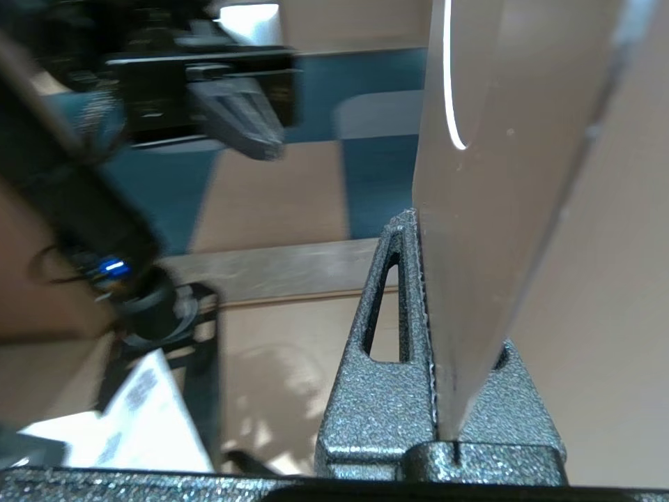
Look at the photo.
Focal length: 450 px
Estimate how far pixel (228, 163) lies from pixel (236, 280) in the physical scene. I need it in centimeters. 75.1 centimeters
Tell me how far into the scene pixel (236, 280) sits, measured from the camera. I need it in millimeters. 1433 millimeters
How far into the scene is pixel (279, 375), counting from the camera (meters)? 1.184 meters
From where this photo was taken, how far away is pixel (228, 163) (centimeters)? 199.8 centimeters
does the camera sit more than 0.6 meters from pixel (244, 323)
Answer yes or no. yes
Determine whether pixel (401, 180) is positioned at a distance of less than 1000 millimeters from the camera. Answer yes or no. no
